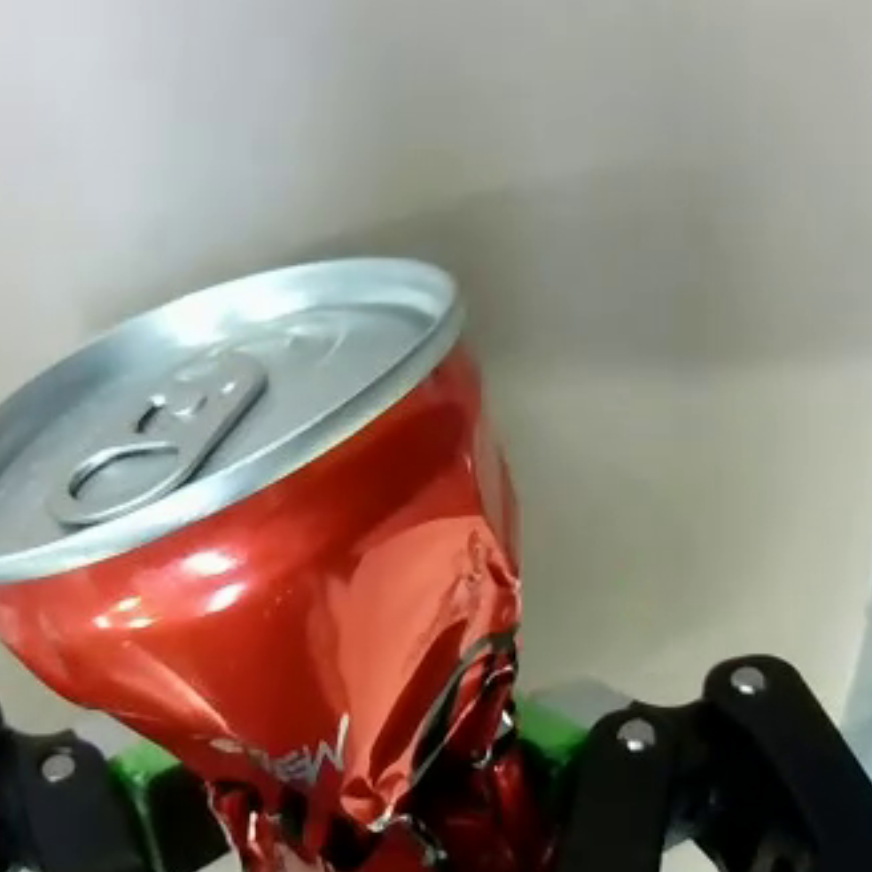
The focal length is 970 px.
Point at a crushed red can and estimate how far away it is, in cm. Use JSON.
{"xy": [235, 522], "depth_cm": 8.7}
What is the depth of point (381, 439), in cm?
9.1
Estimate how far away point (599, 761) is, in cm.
9.6
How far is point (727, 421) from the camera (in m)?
0.146
